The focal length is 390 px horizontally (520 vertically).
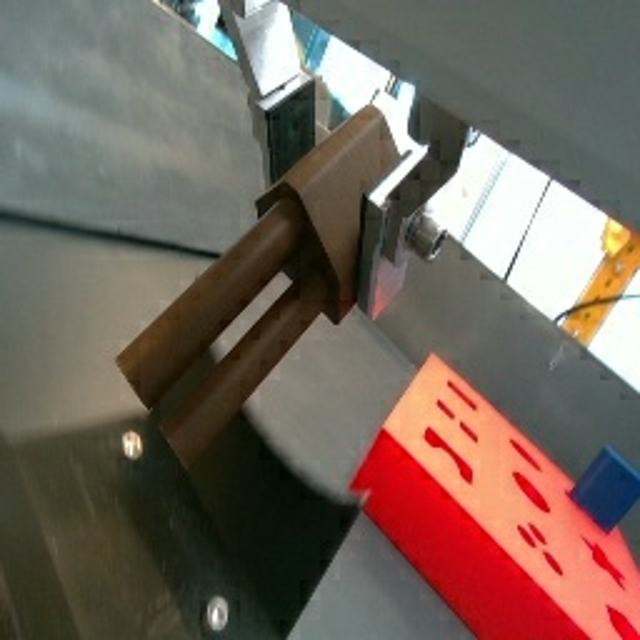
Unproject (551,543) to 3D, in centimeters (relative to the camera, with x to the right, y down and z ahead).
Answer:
(17.7, 12.4, 28.6)

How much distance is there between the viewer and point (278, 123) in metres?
0.133

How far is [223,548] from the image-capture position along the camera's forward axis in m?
0.189

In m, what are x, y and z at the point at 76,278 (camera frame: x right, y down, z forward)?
(-0.172, -0.022, 0.281)

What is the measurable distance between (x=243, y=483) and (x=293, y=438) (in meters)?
0.113

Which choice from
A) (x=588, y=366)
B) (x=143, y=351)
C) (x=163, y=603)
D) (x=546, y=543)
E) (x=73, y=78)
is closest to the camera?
(x=143, y=351)

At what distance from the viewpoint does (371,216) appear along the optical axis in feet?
0.374

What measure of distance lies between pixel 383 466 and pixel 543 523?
14.3 cm

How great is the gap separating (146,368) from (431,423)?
26.5 centimetres

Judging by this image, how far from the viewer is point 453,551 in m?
0.257

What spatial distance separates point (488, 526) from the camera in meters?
0.252

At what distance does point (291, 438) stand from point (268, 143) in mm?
195

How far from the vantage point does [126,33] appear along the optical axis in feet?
1.251

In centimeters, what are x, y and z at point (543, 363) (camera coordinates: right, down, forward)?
(29.6, 4.2, 49.7)

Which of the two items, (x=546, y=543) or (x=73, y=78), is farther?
(x=73, y=78)

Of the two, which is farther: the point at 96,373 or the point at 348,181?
the point at 96,373

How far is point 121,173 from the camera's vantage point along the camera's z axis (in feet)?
1.168

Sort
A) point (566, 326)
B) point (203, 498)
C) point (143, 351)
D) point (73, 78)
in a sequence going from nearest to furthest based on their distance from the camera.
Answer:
point (143, 351) < point (203, 498) < point (73, 78) < point (566, 326)

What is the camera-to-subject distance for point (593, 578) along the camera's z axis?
287mm

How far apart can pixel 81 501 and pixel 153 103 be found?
32.8 cm

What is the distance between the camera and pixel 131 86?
1.241ft

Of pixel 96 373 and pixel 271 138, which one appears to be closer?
pixel 271 138

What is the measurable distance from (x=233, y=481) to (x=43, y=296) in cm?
16.5
